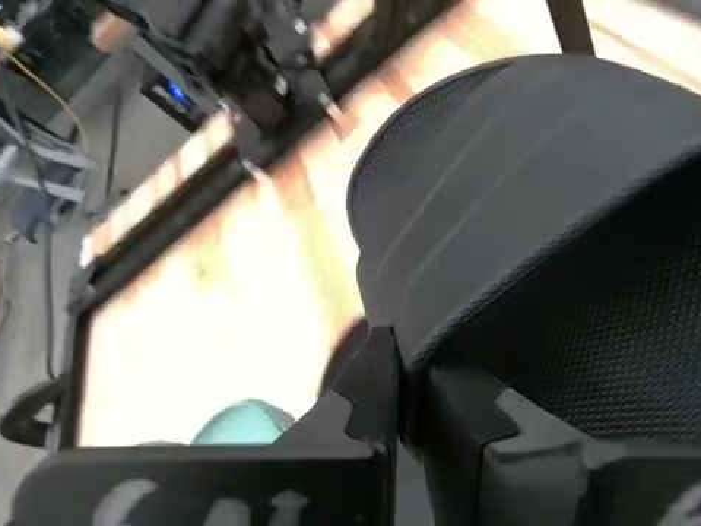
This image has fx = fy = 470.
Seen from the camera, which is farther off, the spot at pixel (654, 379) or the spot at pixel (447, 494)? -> The spot at pixel (654, 379).
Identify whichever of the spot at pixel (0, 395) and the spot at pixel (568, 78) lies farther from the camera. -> The spot at pixel (0, 395).
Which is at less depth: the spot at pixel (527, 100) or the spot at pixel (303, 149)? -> The spot at pixel (527, 100).
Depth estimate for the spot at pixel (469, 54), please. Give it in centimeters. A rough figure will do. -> Roughly 42 cm.
